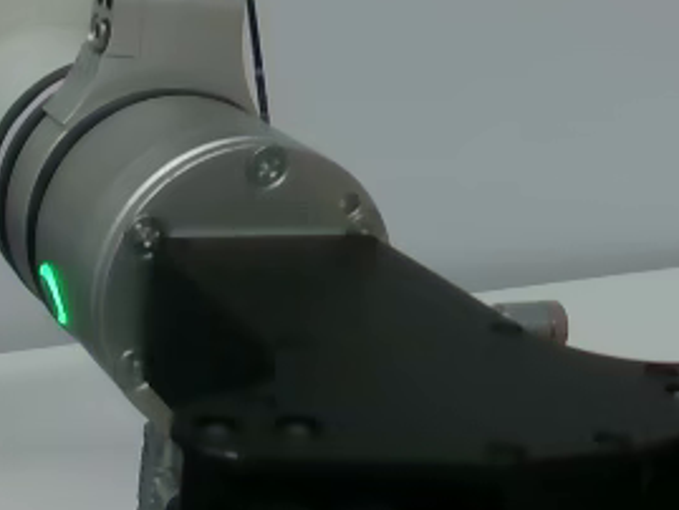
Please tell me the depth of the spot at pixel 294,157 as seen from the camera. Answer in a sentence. I'd estimate 27.3 centimeters.
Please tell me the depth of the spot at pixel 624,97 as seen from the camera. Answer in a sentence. I'd estimate 73.9 centimeters.
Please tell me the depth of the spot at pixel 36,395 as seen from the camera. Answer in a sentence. I'd estimate 69.9 centimeters.
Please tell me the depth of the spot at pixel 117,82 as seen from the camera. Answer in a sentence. I'd estimate 28.7 centimeters.
